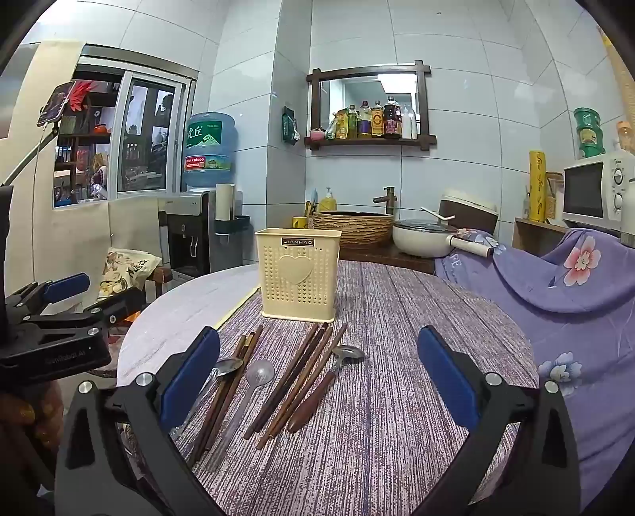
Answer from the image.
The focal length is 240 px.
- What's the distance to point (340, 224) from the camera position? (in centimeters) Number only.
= 100.5
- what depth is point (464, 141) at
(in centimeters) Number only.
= 105.4
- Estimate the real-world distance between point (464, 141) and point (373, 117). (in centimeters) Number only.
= 52.6
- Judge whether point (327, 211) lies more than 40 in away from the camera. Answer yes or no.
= Yes
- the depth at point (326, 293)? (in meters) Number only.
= 0.410
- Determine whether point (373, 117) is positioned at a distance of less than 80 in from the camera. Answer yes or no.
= Yes
